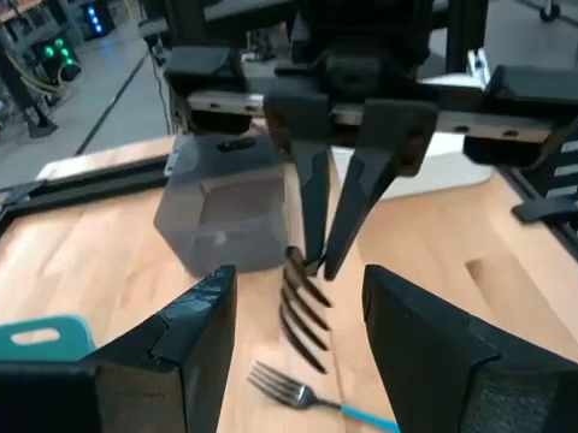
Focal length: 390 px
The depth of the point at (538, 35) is 269.0 cm.
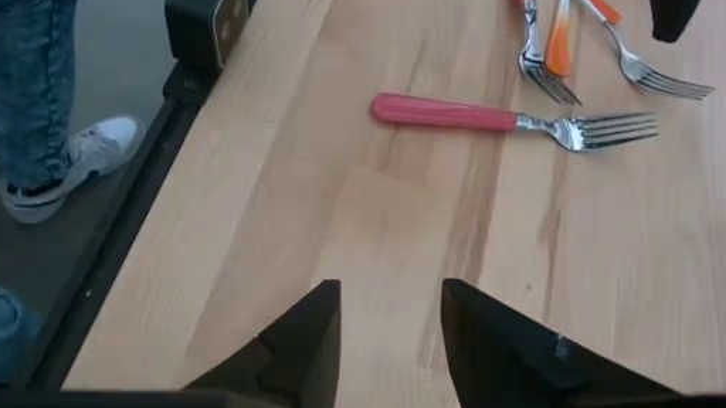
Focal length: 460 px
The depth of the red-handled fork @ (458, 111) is 29.8 cm.
